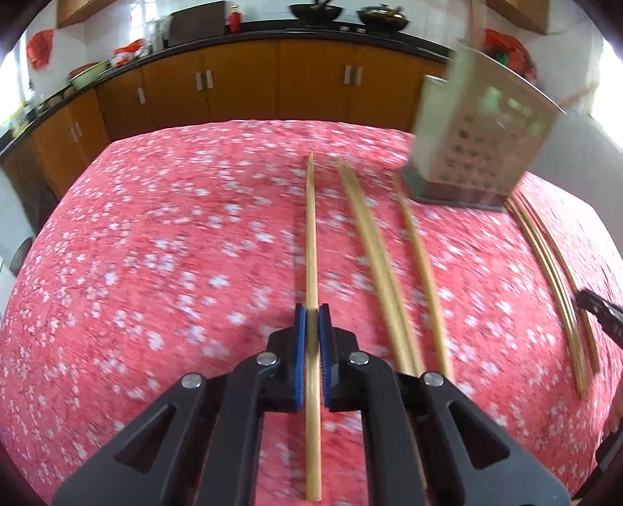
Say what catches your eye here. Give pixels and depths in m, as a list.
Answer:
- holder [470,153]: 0.157 m
- pink bench [154,252]: 0.150 m

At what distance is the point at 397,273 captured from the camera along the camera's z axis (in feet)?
0.501

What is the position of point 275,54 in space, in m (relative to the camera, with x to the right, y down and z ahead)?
(-0.177, -0.962, 0.875)

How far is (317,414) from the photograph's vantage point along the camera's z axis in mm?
96

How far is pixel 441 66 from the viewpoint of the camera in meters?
0.878

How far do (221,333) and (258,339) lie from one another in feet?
0.069

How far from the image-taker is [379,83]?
1.011 m

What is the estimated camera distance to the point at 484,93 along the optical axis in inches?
4.33

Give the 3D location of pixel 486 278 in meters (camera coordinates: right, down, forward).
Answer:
(0.137, 0.020, 0.153)

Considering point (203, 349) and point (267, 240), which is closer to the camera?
point (203, 349)

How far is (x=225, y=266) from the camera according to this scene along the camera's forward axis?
0.484 feet

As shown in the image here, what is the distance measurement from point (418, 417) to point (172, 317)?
134mm

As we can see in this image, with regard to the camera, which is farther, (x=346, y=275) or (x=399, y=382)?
(x=346, y=275)

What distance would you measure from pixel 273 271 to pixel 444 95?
178mm

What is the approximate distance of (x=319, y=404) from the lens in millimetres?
100

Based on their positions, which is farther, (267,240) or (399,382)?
(267,240)

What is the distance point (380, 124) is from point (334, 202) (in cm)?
130.1

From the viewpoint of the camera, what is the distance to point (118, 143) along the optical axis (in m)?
0.268
